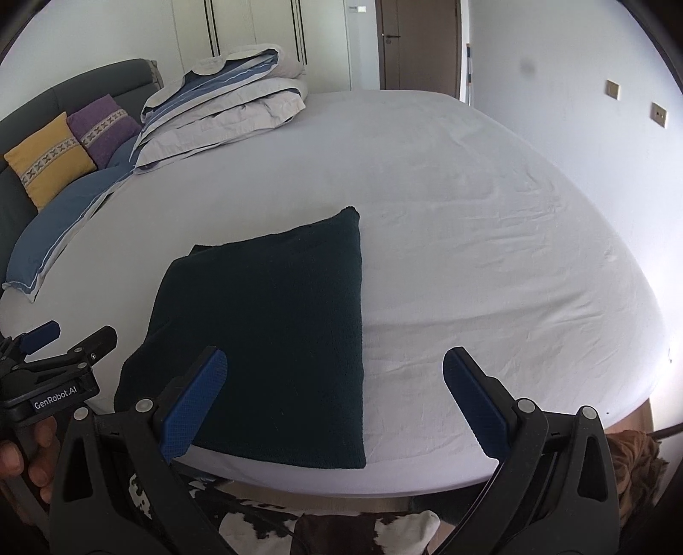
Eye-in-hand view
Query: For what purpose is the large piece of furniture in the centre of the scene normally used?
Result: Sleeping or resting
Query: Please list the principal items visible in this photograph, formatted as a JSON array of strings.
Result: ["bed", "bed sheet", "folded cloth", "cushions", "pillow", "folded bedding", "headboard", "door", "wardrobe", "wall sockets or switches", "gripper", "hand"]
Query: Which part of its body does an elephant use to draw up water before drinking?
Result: Its trunk
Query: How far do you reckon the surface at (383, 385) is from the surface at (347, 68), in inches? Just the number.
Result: 91.8
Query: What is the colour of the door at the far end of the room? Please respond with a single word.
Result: Brown
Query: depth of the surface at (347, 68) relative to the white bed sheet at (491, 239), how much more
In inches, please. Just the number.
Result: 54.2
